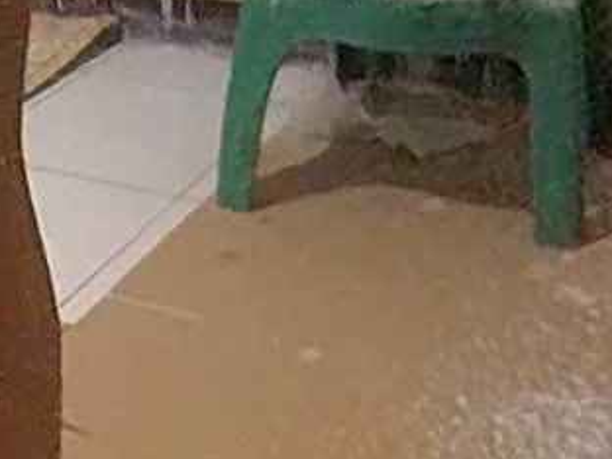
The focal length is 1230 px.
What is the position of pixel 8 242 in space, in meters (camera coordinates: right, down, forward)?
(-0.072, 0.003, 0.292)

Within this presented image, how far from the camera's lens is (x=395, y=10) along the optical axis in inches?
48.14

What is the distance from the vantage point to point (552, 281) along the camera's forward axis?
4.009ft

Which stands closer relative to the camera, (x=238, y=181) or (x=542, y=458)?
(x=542, y=458)

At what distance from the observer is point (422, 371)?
111.3 centimetres

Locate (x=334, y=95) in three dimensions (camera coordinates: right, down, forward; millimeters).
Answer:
(34, -162, 1487)

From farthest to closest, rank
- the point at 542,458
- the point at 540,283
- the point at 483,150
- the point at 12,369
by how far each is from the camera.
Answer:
the point at 483,150
the point at 540,283
the point at 542,458
the point at 12,369

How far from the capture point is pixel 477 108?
4.522 feet

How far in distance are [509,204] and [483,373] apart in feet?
0.941

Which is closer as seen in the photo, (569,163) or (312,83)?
(569,163)

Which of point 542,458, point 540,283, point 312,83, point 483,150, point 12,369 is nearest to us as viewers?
point 12,369

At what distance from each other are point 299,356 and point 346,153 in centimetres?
40.7

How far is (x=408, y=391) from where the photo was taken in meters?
1.087

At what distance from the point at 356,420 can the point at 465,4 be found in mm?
410

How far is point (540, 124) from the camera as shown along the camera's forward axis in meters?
1.303

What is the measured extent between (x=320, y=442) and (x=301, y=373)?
10.3 centimetres

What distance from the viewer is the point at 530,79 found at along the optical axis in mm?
1311

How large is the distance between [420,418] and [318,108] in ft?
1.805

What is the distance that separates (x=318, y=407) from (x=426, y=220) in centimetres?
35.5

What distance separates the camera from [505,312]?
116.8cm

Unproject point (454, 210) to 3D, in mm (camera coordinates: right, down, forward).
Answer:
(161, -20, 1343)

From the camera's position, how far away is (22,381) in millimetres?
288

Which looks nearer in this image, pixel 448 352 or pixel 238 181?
pixel 448 352
